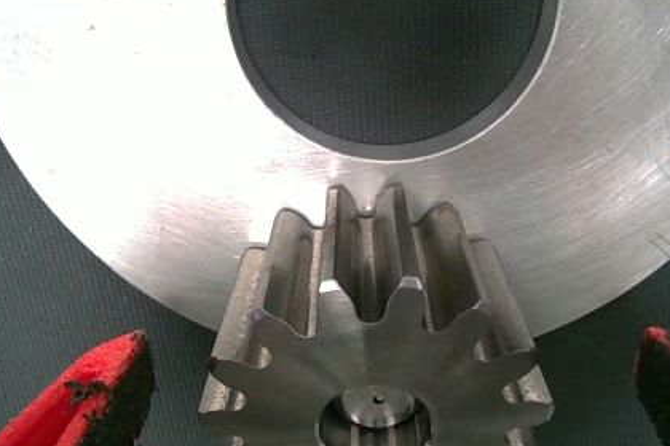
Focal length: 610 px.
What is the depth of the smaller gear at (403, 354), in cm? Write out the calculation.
Actual size ≈ 4.5 cm
Opposite edges: (224, 435), (515, 304)
Apparent size = √((515 - 224)² + (435 - 304)²) = 319 px
Distance from the camera = focal length × actual size / apparent size = 610 × 4.5 / 319 = 8.6 cm
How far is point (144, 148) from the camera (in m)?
0.102
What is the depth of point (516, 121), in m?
0.101
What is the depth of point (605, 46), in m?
0.095
